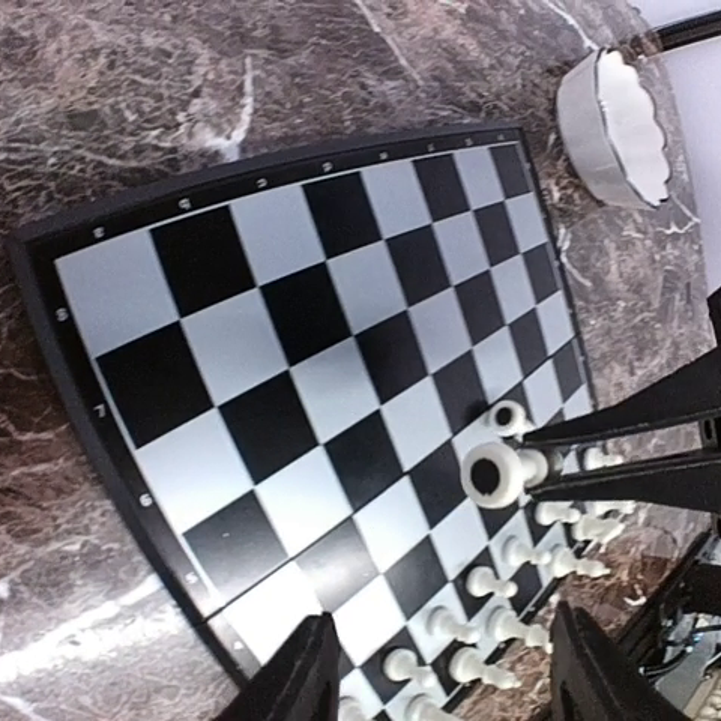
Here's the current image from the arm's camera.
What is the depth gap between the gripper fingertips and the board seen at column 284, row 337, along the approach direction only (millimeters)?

The board seen at column 284, row 337: 107 mm.

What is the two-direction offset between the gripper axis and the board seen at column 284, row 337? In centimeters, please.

The alignment correction needed for the board seen at column 284, row 337 in the gripper's frame is 5.7 cm to the left and 2.2 cm up.

